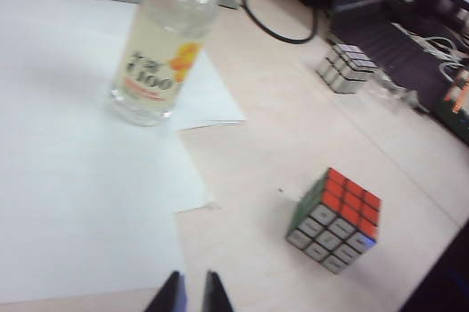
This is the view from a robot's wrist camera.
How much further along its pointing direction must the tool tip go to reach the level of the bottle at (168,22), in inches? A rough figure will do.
Roughly 10 inches ahead of the tips.
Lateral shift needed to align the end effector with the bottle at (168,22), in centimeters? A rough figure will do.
That's 5 centimeters to the left.
